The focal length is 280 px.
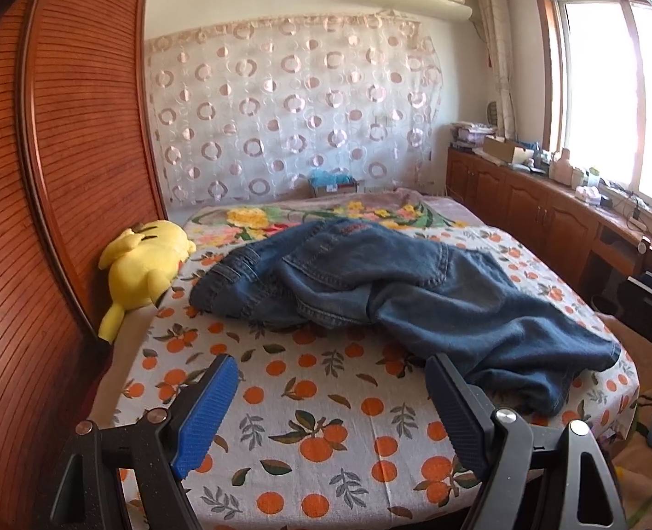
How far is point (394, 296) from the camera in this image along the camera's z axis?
0.899 ft

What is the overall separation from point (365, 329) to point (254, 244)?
0.565ft

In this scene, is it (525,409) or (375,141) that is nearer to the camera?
(525,409)

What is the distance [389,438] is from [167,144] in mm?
2265

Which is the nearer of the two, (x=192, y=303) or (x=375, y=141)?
(x=192, y=303)

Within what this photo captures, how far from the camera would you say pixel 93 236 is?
0.642 metres

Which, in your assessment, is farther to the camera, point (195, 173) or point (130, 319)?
point (195, 173)

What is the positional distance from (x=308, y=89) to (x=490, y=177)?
143.9cm

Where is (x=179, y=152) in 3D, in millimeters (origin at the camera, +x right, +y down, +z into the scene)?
(-1090, -866, 1825)

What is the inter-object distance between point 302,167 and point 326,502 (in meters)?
2.149

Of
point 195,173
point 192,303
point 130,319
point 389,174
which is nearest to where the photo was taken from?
point 192,303

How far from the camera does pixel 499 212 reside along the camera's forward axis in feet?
5.516

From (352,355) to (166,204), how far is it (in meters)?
2.215

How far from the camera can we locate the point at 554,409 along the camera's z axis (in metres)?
0.178

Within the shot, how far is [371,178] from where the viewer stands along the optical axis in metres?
2.213

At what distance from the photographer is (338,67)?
1.747 meters

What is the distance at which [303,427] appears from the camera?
211 millimetres

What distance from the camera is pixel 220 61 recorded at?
1568 millimetres

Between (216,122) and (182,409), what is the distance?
216.3 centimetres

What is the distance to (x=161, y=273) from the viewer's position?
653 millimetres

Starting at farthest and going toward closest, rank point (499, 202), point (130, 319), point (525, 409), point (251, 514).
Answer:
point (499, 202), point (130, 319), point (525, 409), point (251, 514)

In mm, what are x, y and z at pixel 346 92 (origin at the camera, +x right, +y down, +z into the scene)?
(144, -1299, 1857)

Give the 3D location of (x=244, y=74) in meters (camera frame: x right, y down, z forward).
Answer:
(-0.586, -1.376, 1.654)
